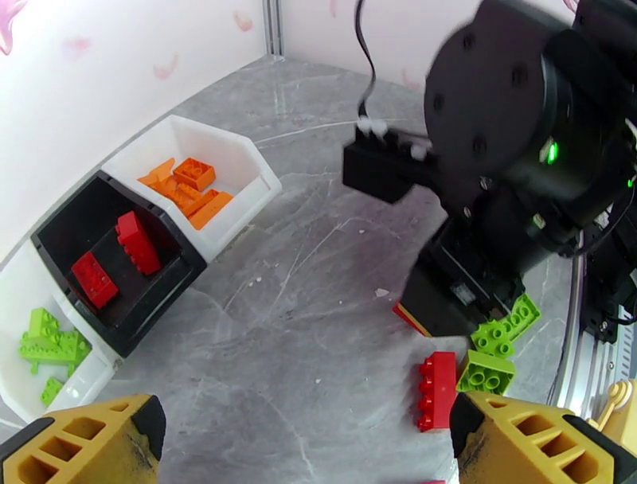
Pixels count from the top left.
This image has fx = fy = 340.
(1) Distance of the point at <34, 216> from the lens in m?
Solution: 0.407
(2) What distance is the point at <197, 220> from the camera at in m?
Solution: 0.328
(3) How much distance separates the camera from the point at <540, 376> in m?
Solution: 0.249
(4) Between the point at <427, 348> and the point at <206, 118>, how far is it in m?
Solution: 0.479
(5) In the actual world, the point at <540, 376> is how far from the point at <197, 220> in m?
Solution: 0.384
